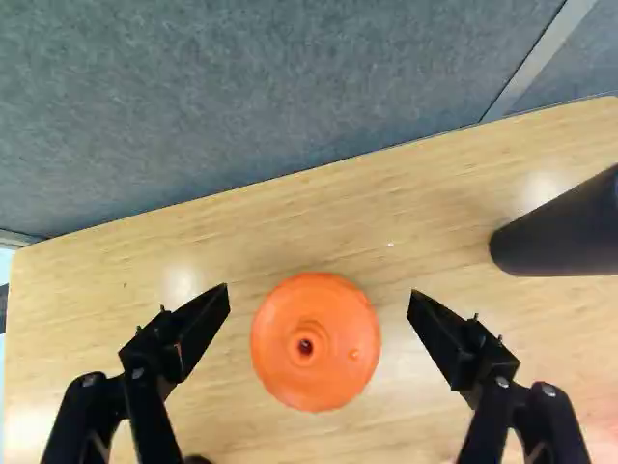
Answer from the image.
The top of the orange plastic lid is 21.6 centimeters above the tabletop.
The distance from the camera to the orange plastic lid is 11.0 centimeters.
